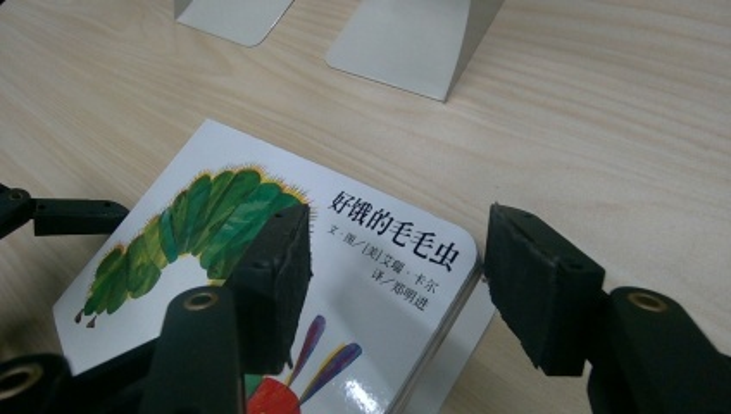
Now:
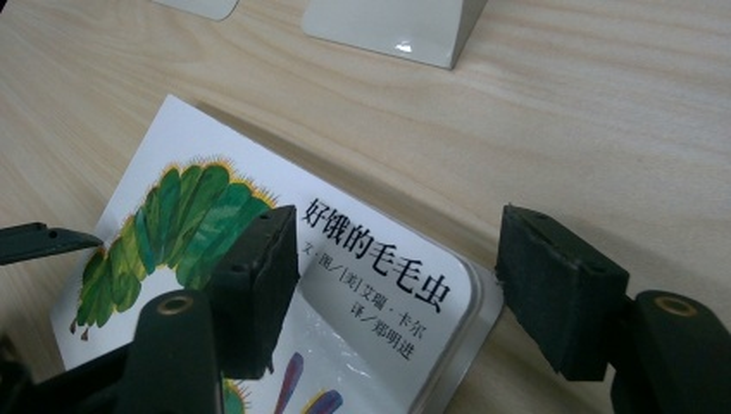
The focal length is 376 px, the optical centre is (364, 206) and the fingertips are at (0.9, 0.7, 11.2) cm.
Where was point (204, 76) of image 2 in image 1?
[233, 88]
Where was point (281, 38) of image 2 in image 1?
[307, 67]
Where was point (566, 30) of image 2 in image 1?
[521, 85]
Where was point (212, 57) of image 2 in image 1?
[242, 74]
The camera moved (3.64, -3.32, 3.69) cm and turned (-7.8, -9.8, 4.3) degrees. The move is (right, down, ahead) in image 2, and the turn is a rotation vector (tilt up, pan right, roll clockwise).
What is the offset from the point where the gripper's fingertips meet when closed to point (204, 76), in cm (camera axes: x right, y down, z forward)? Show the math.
Same point in image 1: (233, 88)
Lens distortion: small
Without the rotation = (233, 88) rotated by (7.8, 9.8, -4.3) degrees = (287, 44)
Parallax in x = 287 - 204 = 83 px
Pixels from centre = 287 - 364 = -77 px
Depth = (focal length * move right - pixels from centre * move ahead) / parallax = (376 * 3.64 - (-77) * 3.69) / 83 = (1368.64 - (-284.13)) / 83 = 1652.77 / 83 = 19.9 cm
Right of the camera = (x - centre x) * depth / focal length = (204 - 364) * 19.9 / 376 = -8.5 cm
Down from the camera = (y - centre y) * depth / focal length = (76 - 206) * 19.9 / 376 = -6.9 cm
Offset = (right, down, depth) - fingertips = (-8.5, -6.9, 19.9) - (0.9, 0.7, 11.2) = (-9.4, -7.6, 8.7) cm
Would closing now pinch that exact spot? no
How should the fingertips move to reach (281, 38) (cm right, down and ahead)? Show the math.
Same point in image 1: (307, 67)
Lens distortion: small
Without the rotation = (307, 67) rotated by (7.8, 9.8, -4.3) degrees = (358, 10)
Parallax in x = 358 - 281 = 77 px
Pixels from centre = 358 - 364 = -6 px
Depth = (focal length * move right - pixels from centre * move ahead) / parallax = (376 * 3.64 - (-6) * 3.69) / 77 = (1368.64 - (-22.14)) / 77 = 1390.78 / 77 = 18.1 cm
Right of the camera = (x - centre x) * depth / focal length = (281 - 364) * 18.1 / 376 = -4.0 cm
Down from the camera = (y - centre y) * depth / focal length = (38 - 206) * 18.1 / 376 = -8.1 cm
Offset = (right, down, depth) - fingertips = (-4.0, -8.1, 18.1) - (0.9, 0.7, 11.2) = (-4.9, -8.8, 6.9) cm
Would closing now pinch that exact spot? no
